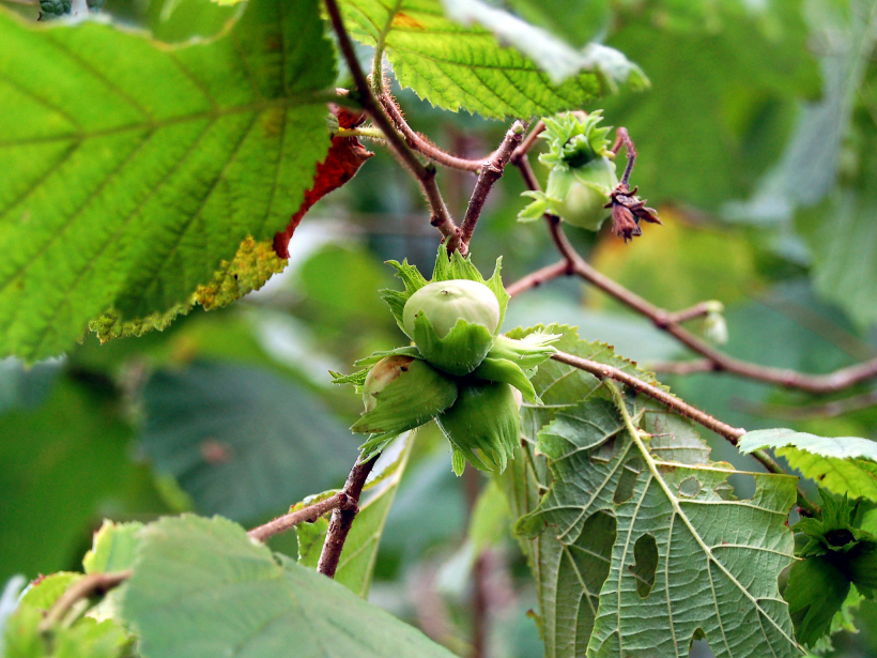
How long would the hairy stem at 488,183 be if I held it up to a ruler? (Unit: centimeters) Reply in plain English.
Roughly 2.9 centimeters at its longest.
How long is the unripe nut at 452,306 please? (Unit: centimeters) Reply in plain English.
1.7 centimeters.
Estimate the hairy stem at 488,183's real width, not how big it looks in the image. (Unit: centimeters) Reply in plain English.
I'd put it at 0.3 centimeters.
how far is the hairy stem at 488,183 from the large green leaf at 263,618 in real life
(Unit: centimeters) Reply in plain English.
Approximately 9.2 centimeters.
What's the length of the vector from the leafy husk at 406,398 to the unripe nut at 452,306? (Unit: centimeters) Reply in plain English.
~1.9 centimeters
